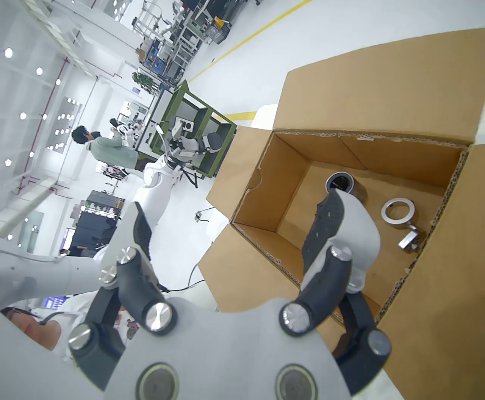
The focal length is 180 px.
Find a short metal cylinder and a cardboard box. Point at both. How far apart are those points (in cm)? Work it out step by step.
Short metal cylinder: at (342, 181), depth ≈ 33.7 cm
Cardboard box: at (391, 114), depth ≈ 20.8 cm
Gap in the image plane ≈ 7.6 cm
Depth gap = 33.7 - 20.8 = 12.9 cm
Total distance = √(gap in the image plane² + depth gap²) = √(7.6² + 12.9²) = 15.0 cm
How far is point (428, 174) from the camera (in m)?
0.246
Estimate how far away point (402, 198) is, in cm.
28.9
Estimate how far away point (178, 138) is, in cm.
45.4
